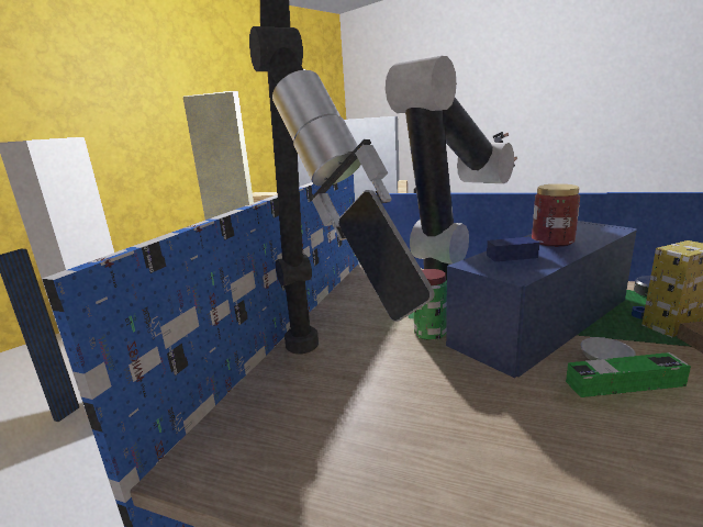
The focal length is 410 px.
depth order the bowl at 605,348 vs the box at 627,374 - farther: The bowl
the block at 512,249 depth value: 32.5 inches
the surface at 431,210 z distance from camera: 40.4 inches
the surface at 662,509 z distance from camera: 19.7 inches
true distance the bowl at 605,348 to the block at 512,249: 10.6 inches
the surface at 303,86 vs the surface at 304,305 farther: The surface at 304,305
